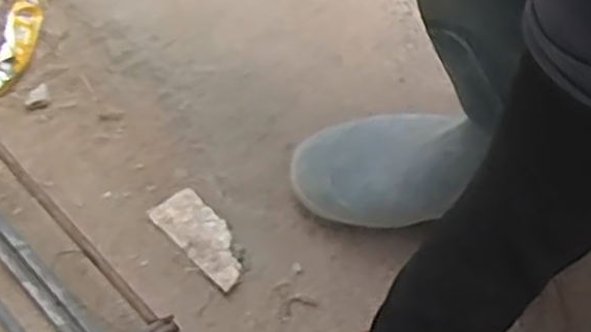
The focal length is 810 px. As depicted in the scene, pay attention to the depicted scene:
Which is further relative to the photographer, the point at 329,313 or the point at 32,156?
the point at 32,156

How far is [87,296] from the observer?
622mm

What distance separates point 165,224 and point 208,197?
4.1 cm

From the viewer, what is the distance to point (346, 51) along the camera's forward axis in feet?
2.39

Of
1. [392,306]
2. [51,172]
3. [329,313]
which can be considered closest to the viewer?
[392,306]

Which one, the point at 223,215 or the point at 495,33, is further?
the point at 223,215

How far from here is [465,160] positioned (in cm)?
57.7

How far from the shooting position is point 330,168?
627 mm

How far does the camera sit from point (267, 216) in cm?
66.5

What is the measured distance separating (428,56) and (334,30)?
0.09 m

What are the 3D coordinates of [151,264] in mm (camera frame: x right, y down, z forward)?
(-111, 77, 644)

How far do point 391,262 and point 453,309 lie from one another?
0.21 metres

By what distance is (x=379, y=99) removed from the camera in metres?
0.71

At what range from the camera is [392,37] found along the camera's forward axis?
0.74 meters

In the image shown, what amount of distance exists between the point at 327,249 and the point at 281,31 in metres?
0.21

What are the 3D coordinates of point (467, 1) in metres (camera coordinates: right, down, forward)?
(0.097, -0.092, 0.457)

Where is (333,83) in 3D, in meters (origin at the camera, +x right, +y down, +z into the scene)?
(0.033, -0.071, 0.711)

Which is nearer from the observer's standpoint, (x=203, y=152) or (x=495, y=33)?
(x=495, y=33)

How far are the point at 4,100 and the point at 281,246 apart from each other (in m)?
0.29

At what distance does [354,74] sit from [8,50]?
309mm

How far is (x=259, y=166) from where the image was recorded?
686 mm

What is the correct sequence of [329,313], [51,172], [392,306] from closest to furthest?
[392,306], [329,313], [51,172]

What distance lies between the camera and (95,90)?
2.444 ft
